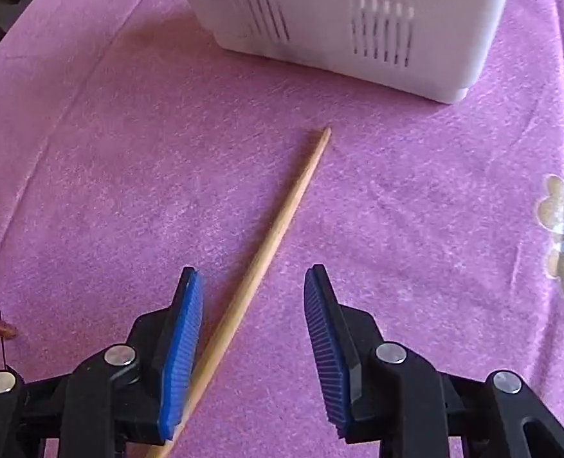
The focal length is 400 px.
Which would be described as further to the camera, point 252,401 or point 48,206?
point 48,206

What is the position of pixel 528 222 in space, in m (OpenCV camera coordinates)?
(0.103, 0.000, 0.143)

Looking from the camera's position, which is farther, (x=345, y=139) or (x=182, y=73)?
(x=182, y=73)

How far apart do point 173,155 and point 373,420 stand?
15.0cm

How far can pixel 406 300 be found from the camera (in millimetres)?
146

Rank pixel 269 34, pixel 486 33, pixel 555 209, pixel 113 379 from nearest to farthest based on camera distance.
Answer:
pixel 113 379, pixel 486 33, pixel 555 209, pixel 269 34

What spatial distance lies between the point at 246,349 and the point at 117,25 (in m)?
0.21

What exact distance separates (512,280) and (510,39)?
0.12 meters

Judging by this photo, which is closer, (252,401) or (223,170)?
(252,401)

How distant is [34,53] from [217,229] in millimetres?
212

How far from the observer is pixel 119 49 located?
0.21 m

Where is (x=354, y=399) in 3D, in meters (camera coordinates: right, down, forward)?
(0.015, 0.035, 0.076)

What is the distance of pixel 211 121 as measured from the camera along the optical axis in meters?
0.18

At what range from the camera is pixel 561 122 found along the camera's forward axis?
150mm

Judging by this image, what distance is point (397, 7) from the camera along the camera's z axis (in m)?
0.12

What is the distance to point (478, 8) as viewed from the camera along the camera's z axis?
0.10 meters

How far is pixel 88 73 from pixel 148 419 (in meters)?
0.22

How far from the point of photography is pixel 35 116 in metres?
0.21

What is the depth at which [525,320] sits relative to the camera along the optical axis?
0.13 m

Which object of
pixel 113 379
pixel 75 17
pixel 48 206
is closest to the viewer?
pixel 113 379

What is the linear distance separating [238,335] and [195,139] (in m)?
0.09

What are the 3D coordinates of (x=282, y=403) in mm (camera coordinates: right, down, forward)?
(1, 68, 143)

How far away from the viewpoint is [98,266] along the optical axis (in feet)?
0.57
